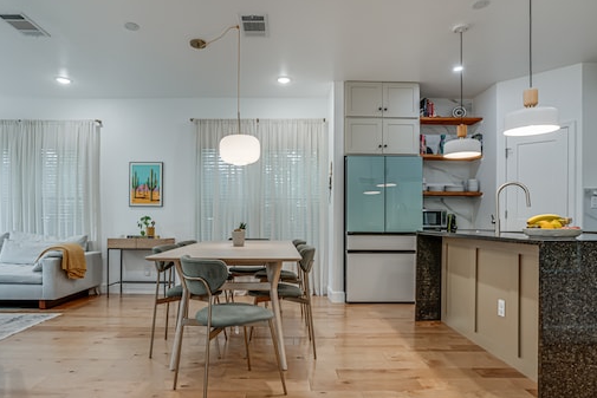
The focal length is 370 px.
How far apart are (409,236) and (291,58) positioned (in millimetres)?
2496

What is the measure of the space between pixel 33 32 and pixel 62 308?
291cm

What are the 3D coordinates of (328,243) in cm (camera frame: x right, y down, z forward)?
(41, 64, 519)

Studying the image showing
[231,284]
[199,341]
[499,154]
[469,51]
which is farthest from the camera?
[499,154]

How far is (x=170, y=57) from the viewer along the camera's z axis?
403 centimetres

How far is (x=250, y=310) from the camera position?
2.22 metres

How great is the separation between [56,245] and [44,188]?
3.59ft

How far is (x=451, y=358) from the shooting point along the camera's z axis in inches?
105

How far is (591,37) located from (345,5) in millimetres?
2399

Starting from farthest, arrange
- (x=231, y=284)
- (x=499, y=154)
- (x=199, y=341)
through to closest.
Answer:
(x=499, y=154) → (x=199, y=341) → (x=231, y=284)

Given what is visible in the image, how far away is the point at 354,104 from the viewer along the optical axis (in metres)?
4.74

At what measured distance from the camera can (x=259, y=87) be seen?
495 cm

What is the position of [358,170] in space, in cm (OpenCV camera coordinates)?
(74, -34, 462)

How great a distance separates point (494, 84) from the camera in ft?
15.4

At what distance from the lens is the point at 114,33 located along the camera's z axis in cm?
352

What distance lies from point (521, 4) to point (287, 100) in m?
3.06

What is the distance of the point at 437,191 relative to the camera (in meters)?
4.97

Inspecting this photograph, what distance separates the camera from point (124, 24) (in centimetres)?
335

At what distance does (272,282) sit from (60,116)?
185 inches

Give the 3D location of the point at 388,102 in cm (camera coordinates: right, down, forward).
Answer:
(113, -121, 476)

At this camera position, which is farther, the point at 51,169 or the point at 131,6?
the point at 51,169

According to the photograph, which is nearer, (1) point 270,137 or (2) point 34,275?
(2) point 34,275

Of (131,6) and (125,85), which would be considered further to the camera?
(125,85)
